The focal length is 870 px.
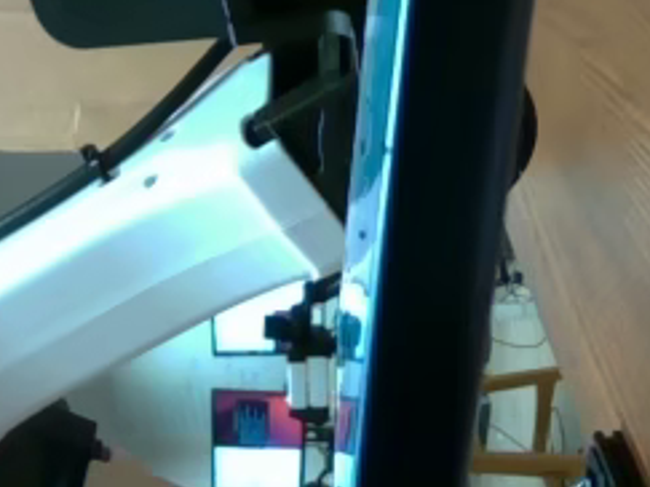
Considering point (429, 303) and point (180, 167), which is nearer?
point (429, 303)

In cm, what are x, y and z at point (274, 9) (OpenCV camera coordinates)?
(-1.3, -6.0, 22.4)

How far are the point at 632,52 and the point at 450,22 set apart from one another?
544 millimetres

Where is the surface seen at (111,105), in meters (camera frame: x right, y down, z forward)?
(-0.204, -0.133, 0.854)

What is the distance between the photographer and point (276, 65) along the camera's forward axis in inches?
9.81

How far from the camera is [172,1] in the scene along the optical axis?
0.736 feet

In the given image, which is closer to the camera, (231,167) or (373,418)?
(373,418)

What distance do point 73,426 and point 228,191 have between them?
180 millimetres

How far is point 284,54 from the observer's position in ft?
0.815

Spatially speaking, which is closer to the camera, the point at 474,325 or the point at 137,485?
the point at 474,325

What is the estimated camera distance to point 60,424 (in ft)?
1.232

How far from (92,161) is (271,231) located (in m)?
0.072

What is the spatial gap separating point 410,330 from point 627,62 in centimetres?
55.1

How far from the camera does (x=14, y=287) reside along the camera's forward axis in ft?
0.915

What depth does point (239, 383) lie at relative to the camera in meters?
3.629

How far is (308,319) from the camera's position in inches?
112.91

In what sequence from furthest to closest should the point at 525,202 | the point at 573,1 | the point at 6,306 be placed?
the point at 525,202 → the point at 573,1 → the point at 6,306

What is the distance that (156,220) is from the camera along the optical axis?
0.849 ft

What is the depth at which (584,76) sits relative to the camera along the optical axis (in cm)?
63.7

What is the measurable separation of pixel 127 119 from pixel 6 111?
11.3 cm

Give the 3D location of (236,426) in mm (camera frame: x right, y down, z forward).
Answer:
(-355, 756, 3652)

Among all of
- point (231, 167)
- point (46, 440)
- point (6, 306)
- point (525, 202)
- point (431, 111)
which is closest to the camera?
point (431, 111)

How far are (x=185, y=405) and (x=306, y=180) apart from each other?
3600mm
